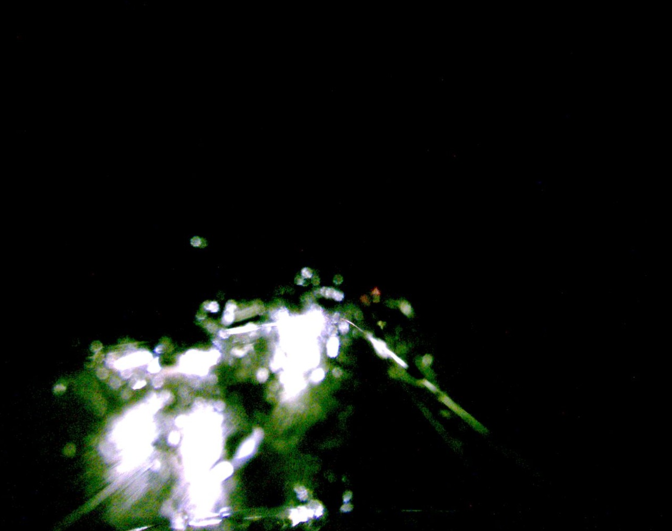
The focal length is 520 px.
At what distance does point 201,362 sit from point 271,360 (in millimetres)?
5374

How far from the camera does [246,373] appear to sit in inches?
486

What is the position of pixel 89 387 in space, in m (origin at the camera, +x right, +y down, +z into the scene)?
(-5.30, 2.59, 11.02)

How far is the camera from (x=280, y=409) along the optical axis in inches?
310

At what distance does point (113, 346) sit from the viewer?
14.0 m

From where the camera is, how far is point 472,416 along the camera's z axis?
684 cm

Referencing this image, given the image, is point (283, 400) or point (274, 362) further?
point (274, 362)

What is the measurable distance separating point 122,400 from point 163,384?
151cm

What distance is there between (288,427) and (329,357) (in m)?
10.3

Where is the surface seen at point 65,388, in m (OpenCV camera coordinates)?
(-5.62, 2.53, 10.64)

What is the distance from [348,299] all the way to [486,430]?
3867 centimetres

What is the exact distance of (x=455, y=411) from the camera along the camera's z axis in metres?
7.63

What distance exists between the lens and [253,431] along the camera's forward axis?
6.53 m

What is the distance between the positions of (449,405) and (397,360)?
7.37 metres

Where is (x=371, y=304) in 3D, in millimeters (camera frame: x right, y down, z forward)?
(3110, 3309, 44627)

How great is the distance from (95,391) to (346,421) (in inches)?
243

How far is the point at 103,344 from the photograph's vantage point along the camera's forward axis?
1362 centimetres

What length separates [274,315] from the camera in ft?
169

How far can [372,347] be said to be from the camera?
21.0 metres
